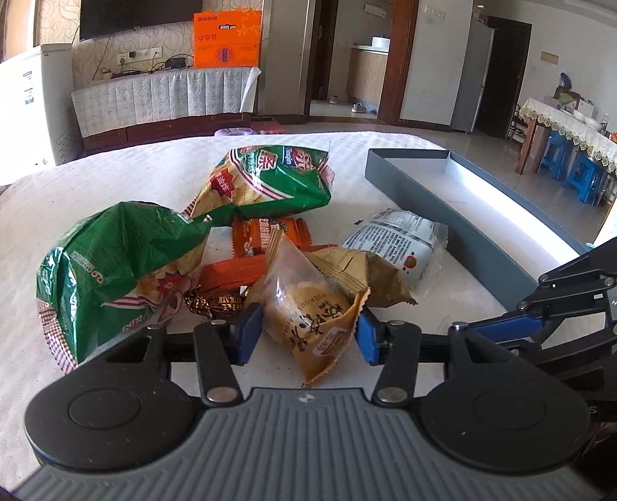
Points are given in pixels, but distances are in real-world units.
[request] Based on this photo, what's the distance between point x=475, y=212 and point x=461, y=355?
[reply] Approx. 0.33 metres.
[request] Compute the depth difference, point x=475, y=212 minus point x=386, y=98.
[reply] Approx. -2.28 metres.
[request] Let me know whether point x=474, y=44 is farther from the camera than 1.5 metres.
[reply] Yes.
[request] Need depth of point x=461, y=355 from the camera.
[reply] Approx. 0.07 metres.
